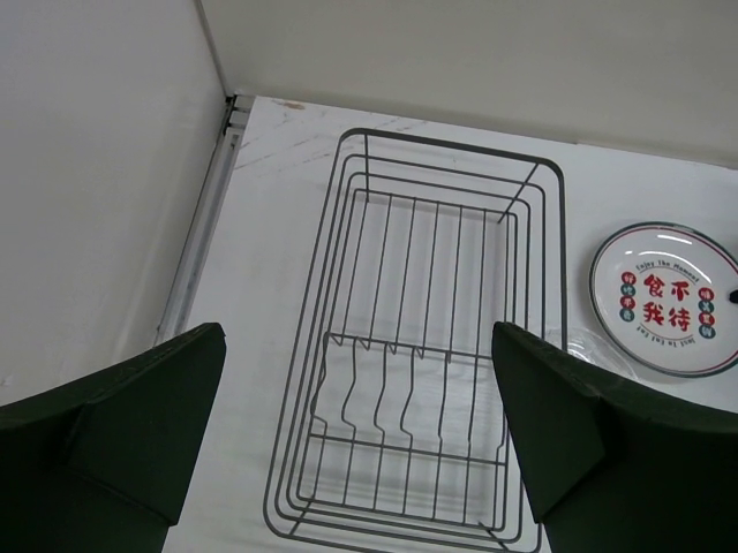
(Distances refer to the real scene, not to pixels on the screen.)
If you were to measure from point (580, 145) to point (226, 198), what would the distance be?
50.0cm

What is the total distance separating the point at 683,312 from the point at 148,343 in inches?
25.74

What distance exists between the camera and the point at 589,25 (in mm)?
487

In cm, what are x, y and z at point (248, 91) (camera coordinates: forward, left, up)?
(64.8, 17.9, 27.7)

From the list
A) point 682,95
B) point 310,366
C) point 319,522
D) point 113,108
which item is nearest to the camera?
point 113,108

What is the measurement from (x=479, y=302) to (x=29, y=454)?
513 mm

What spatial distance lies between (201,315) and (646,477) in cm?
51.5

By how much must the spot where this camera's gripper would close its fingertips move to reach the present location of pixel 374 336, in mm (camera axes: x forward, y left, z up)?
(372, -8, -46)

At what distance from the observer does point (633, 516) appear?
0.228 feet

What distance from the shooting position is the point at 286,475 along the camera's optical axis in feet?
1.51

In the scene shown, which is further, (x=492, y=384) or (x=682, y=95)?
(x=682, y=95)

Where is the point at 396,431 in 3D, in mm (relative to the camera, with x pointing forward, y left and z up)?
(484, -26, -160)

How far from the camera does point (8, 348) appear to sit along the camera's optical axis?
0.32m

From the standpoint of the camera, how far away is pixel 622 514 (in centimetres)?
7.2

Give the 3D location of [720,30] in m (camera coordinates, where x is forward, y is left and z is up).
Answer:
(0.472, -0.367, 0.266)

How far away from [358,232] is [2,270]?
357 mm

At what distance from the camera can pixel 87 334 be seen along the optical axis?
40.8cm

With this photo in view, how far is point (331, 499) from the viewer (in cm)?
45.6

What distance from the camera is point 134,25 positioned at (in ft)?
1.36

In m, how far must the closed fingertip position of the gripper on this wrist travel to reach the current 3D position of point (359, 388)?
0.36

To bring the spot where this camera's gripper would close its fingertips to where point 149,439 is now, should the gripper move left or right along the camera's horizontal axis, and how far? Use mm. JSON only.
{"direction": "left", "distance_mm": 44}

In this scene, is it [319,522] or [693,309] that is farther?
[693,309]

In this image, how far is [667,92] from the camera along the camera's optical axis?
21.72 inches

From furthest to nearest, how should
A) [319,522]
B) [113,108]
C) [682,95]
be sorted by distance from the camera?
[682,95]
[319,522]
[113,108]

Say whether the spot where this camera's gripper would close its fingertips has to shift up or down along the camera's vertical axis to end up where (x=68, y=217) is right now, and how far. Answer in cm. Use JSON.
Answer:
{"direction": "up", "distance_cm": 7.0}

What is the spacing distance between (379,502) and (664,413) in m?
0.44

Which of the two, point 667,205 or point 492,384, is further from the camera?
point 667,205
